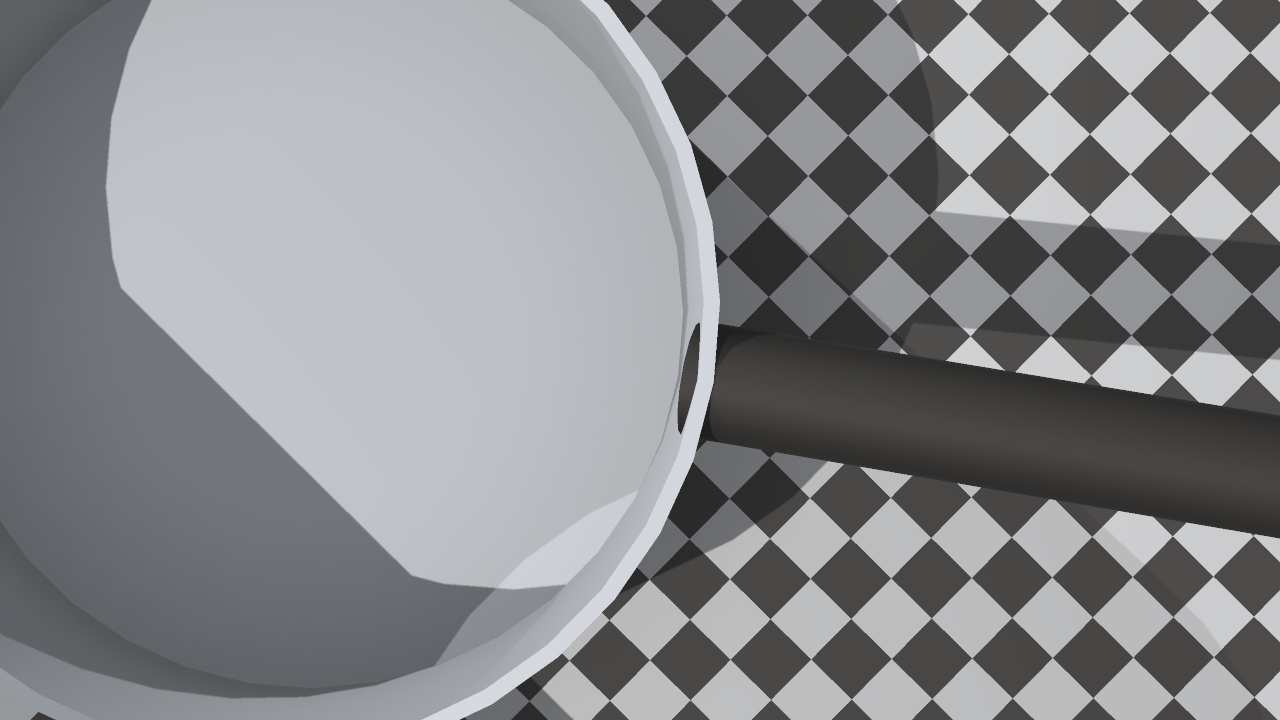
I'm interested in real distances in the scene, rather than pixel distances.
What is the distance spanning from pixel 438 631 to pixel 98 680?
8.4 centimetres

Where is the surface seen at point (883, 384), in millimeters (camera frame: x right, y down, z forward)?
(44, 4, 574)

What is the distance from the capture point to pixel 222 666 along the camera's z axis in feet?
2.194

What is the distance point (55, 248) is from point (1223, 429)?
255mm

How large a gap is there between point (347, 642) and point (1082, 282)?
175mm

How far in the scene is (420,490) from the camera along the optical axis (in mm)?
669

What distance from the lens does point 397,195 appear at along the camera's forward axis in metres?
0.669

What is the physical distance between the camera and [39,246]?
2.195ft

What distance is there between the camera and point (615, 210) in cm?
66.9

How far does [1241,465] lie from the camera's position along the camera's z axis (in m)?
0.560

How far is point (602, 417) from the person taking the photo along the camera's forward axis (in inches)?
26.33

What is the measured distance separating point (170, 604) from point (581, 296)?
0.359 ft

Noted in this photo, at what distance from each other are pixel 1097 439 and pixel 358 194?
18.3 cm

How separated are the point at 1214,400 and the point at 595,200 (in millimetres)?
139

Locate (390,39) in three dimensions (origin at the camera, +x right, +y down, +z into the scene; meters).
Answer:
(-0.053, -0.068, 0.669)

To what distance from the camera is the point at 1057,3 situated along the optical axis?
2.209 feet

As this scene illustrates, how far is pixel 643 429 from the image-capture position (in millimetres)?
669

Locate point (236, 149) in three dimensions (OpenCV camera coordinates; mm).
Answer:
(-86, -45, 669)
